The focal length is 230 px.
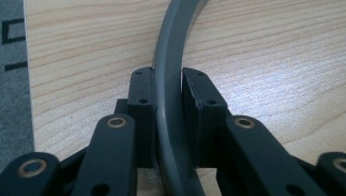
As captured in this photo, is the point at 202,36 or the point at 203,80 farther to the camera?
the point at 202,36

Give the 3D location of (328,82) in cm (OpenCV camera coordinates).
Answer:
(8.2, -0.9, 12.9)

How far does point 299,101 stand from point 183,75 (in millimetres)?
68

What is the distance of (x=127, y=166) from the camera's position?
0.184 feet

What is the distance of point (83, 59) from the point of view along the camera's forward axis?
0.383 ft

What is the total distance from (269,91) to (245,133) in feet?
0.20

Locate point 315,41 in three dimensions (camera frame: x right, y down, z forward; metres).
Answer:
(0.081, -0.032, 0.138)

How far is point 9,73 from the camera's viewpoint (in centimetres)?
74.9

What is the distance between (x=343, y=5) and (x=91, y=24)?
0.500ft

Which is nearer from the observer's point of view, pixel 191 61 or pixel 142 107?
pixel 142 107

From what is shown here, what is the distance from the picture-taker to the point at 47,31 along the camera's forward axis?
0.12 meters

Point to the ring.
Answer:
(168, 63)

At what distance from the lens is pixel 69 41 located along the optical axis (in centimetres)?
11.9

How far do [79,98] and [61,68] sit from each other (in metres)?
0.02

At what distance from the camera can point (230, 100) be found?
0.388ft

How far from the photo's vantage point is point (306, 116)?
4.74 inches

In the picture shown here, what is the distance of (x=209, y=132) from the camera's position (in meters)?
0.08

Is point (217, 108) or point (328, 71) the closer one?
point (217, 108)
